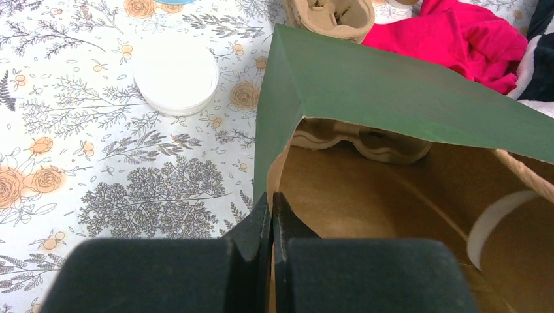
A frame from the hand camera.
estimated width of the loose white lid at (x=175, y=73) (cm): 9.2
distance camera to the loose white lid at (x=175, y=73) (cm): 32.4
